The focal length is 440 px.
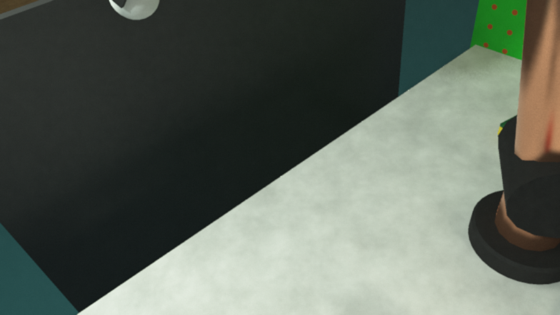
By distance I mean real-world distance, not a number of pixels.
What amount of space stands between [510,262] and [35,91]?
0.69 meters

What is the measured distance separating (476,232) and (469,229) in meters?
0.03

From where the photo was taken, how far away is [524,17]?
876 millimetres

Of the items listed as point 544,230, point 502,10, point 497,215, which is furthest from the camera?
point 502,10

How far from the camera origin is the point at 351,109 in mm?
1180

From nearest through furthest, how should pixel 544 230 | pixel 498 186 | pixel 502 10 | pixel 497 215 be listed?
1. pixel 544 230
2. pixel 497 215
3. pixel 498 186
4. pixel 502 10

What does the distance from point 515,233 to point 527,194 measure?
101 millimetres

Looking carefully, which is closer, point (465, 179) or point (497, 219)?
point (497, 219)

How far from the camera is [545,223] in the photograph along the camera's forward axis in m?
0.49

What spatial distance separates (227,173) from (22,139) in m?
0.43

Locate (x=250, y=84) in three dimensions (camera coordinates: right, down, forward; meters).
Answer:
(-0.060, -0.151, 0.902)

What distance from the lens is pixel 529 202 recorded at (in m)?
0.48

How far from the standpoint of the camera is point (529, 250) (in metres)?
0.56

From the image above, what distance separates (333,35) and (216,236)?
1.824 ft

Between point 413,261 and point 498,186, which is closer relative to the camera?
point 413,261

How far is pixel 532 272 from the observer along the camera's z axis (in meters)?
0.54

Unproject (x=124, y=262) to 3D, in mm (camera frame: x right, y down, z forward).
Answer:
(-326, 220, 911)

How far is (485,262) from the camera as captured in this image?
58.2 centimetres

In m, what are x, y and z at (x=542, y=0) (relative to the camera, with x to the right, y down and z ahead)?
(0.222, -0.133, 0.369)

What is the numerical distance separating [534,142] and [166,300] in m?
0.50

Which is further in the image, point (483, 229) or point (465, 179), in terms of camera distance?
point (465, 179)

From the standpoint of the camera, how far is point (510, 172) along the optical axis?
1.630 feet

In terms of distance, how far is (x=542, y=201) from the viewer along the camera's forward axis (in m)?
0.47
